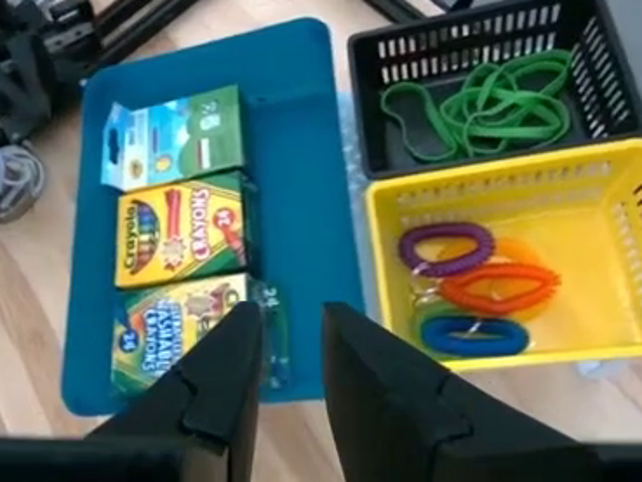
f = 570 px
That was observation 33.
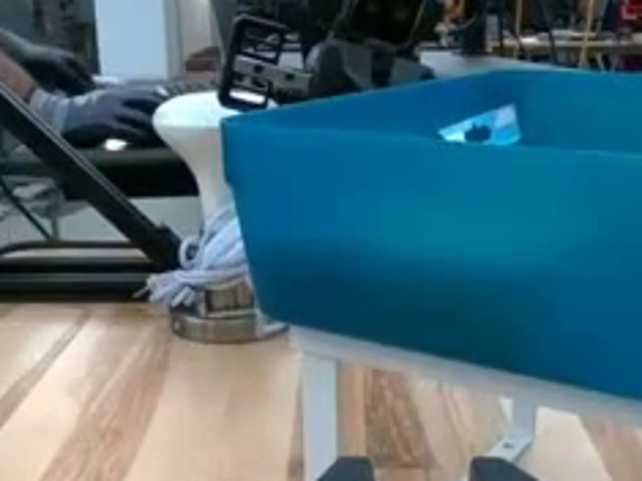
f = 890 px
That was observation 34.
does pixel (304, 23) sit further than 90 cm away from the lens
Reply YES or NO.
NO

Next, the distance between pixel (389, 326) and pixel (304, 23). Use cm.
approximately 35.7 cm

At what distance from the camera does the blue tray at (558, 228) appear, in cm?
approximately 23.9 cm

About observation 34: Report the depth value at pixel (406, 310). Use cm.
approximately 27.6 cm

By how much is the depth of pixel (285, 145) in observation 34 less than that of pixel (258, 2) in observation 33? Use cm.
39.2 cm

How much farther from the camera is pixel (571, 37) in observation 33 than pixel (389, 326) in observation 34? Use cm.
11.5 cm

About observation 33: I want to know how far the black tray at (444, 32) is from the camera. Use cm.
approximately 39.0 cm

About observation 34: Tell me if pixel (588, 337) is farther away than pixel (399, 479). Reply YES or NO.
NO

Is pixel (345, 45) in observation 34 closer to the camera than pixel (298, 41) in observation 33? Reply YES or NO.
NO

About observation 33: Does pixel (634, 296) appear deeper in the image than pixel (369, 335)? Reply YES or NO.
YES

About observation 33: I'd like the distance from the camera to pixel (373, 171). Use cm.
approximately 36.3 cm

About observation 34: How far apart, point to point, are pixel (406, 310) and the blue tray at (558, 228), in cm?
approximately 5.9 cm

